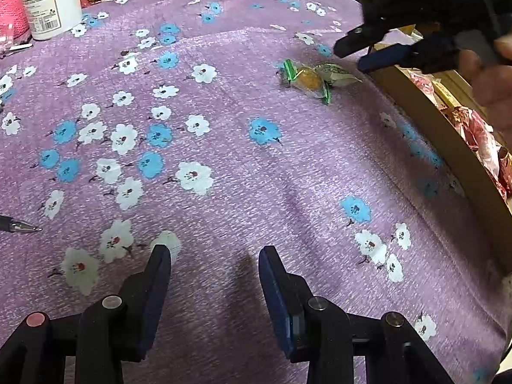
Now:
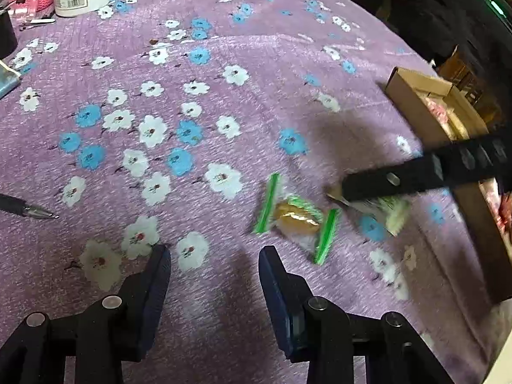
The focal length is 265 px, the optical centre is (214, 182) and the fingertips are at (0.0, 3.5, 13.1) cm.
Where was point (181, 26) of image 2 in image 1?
[150, 34]
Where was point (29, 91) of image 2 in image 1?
[10, 116]
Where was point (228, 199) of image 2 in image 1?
[200, 195]
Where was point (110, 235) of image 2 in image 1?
[87, 241]
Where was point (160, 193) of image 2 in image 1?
[133, 197]
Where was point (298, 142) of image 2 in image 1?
[270, 131]
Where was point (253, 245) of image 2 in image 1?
[227, 238]
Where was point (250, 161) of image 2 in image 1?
[221, 156]
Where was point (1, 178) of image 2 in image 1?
out of view
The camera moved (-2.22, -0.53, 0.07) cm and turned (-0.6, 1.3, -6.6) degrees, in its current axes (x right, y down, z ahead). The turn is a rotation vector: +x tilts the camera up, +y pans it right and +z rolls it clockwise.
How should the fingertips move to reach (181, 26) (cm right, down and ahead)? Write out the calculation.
Same point in image 1: (150, 34)
Lens distortion: too large to triangulate
Depth: about 26.9 cm
Right of the camera: about -3.8 cm
Down from the camera: about -18.2 cm
Offset = (right, down, depth) - fingertips = (-3.8, -18.2, 26.9) - (0.0, 3.5, 13.1) = (-3.8, -21.7, 13.8) cm
Between the fingers? no
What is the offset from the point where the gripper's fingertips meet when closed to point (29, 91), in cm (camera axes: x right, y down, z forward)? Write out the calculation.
Same point in image 1: (10, 116)
Lens distortion: too large to triangulate
Depth: about 17.6 cm
Right of the camera: about -15.8 cm
Down from the camera: about -7.8 cm
Offset = (right, down, depth) - fingertips = (-15.8, -7.8, 17.6) - (0.0, 3.5, 13.1) = (-15.8, -11.3, 4.5) cm
Between the fingers? no
